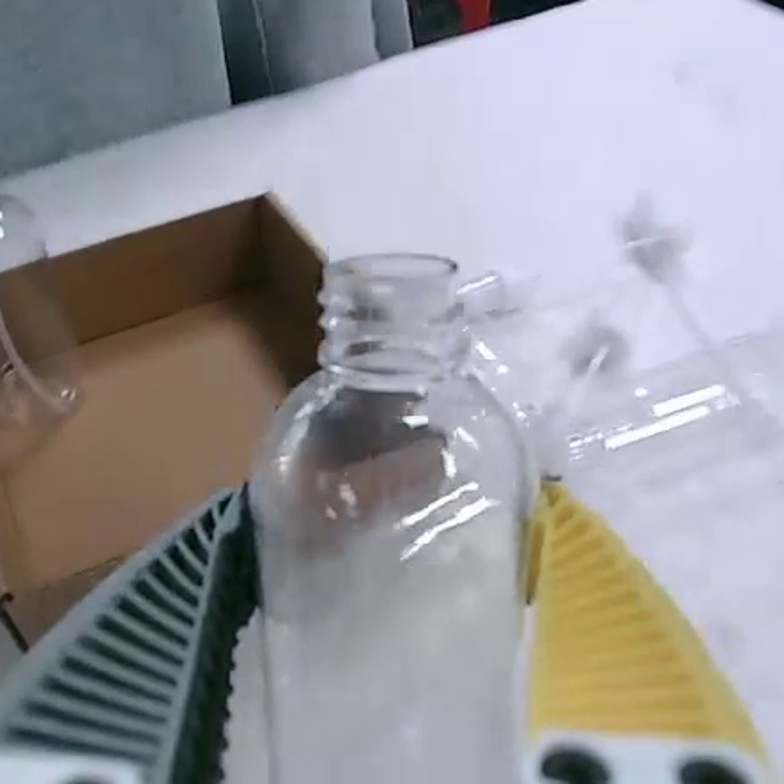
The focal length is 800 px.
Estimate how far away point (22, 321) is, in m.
0.34
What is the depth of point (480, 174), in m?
0.52
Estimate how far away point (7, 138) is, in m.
0.51
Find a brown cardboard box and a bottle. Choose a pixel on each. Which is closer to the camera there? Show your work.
Brown cardboard box: at (192, 314), depth ≈ 42.7 cm
Bottle: at (392, 482), depth ≈ 10.5 cm
Comparison: 10.5 < 42.7
Closer to the camera: bottle
